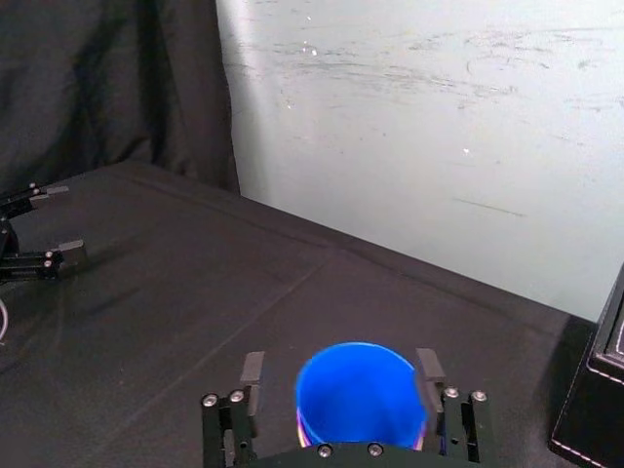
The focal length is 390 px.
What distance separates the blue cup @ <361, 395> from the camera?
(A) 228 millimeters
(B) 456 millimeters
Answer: (A) 228 millimeters
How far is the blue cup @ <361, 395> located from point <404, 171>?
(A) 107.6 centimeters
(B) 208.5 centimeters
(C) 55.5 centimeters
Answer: (C) 55.5 centimeters
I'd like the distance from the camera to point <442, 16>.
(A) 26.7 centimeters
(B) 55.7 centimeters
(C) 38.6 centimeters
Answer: (B) 55.7 centimeters
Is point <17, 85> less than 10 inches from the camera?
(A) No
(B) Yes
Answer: (A) No
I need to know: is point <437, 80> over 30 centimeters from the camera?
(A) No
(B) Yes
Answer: (B) Yes
